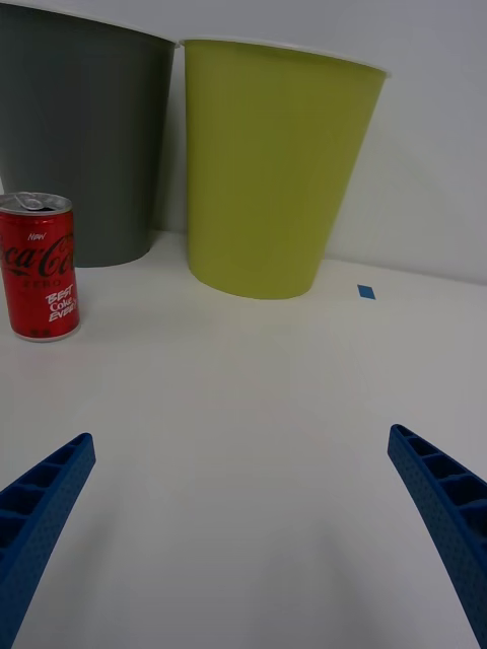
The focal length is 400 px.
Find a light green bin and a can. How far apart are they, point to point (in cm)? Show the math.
Light green bin: pixel (271, 156), depth: about 35.0 cm
Can: pixel (36, 241), depth: about 27.1 cm
Gap in the image plane: about 19.0 cm
Depth gap = 35.0 - 27.1 = 7.9 cm
Total distance = sqrt(gap in the image plane^2 + depth gap^2) = sqrt(19.0^2 + 7.9^2) = 20.6 cm
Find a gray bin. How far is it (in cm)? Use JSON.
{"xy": [91, 116], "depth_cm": 35.8}
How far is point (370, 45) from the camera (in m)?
0.442
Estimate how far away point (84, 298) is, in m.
0.382
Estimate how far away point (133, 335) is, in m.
0.341
